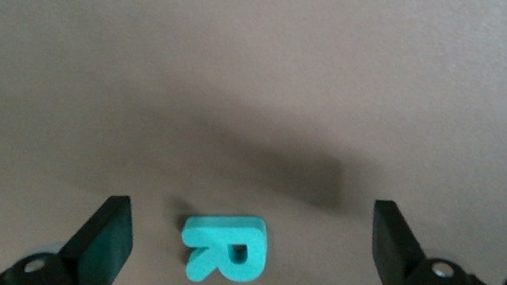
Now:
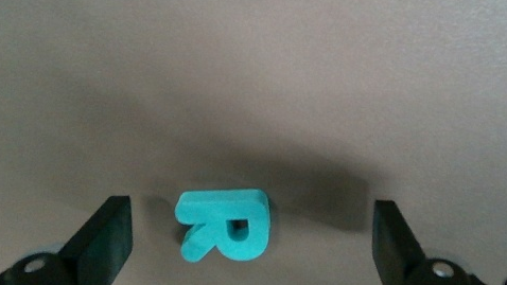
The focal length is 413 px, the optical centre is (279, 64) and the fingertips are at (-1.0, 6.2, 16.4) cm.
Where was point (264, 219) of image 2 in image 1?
[261, 245]
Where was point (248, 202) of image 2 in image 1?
[248, 229]
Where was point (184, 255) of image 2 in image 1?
[188, 275]
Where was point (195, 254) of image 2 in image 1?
[199, 274]
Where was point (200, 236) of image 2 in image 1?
[204, 258]
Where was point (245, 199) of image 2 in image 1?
[245, 226]
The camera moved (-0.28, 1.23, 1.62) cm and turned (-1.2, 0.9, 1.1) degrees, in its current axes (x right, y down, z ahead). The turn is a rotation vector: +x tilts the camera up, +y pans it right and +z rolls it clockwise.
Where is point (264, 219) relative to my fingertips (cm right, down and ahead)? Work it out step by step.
In image 1: (261, 245)
Lens distortion: small
Without the rotation = (261, 245) rotated by (1.2, -0.9, -1.1) degrees = (258, 235)
Shift in y = 235 - 219 = 16 px
Pixels from centre = 235 - 64 = 171 px
Depth = (focal length · move down - pixels from centre · move ahead) / shift = (413 · 1.23 - 171 · 1.62) / 16 = (507.99 - 277.02) / 16 = 230.97 / 16 = 14.4 cm
Right of the camera = (x - centre x) · depth / focal length = (264 - 279) · 14.4 / 413 = -0.5 cm
Down from the camera = (y - centre y) · depth / focal length = (219 - 64) · 14.4 / 413 = 5.4 cm
From the fingertips = (right, down, depth) - fingertips = (-0.5, 5.4, 14.4) - (-1.0, 6.2, 16.4) = (0.5, -0.8, -2.0) cm
Between the fingers? yes
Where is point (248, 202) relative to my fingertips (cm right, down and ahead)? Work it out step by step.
In image 1: (248, 229)
Lens distortion: small
Without the rotation = (248, 229) rotated by (1.2, -0.9, -1.1) degrees = (245, 220)
Shift in y = 220 - 202 = 18 px
Pixels from centre = 220 - 64 = 156 px
Depth = (focal length · move down - pixels from centre · move ahead) / shift = (413 · 1.23 - 156 · 1.62) / 18 = (507.99 - 252.72) / 18 = 255.27 / 18 = 14.2 cm
Right of the camera = (x - centre x) · depth / focal length = (248 - 279) · 14.2 / 413 = -1.1 cm
Down from the camera = (y - centre y) · depth / focal length = (202 - 64) · 14.2 / 413 = 4.7 cm
From the fingertips = (right, down, depth) - fingertips = (-1.1, 4.7, 14.2) - (-1.0, 6.2, 16.4) = (-0.1, -1.5, -2.2) cm
Between the fingers? maybe
